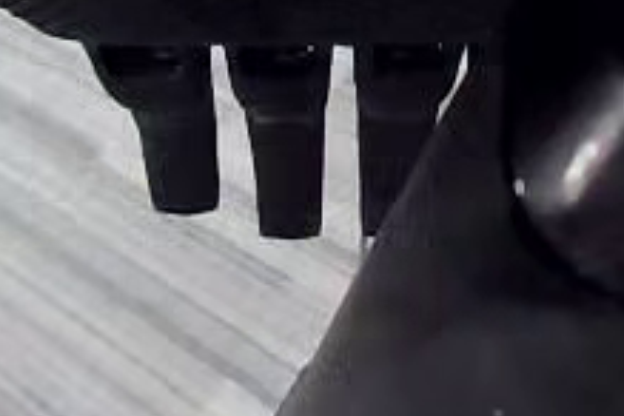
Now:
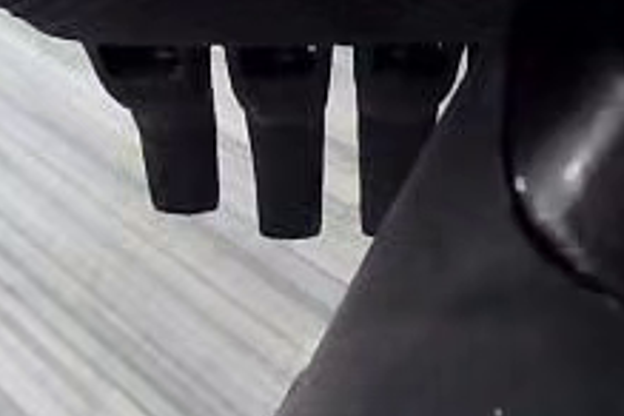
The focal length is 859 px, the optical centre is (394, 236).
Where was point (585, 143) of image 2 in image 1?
on the gripper
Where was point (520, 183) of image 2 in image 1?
on the gripper
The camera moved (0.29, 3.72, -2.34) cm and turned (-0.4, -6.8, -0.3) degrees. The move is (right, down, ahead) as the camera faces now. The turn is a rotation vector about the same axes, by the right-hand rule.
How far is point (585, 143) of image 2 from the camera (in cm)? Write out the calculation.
Same point in image 1: it moves with the camera, so can't triangulate
Depth ~ 5.5 cm
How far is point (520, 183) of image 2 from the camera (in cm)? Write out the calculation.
Same point in image 1: it moves with the camera, so can't triangulate
Depth ~ 6.0 cm
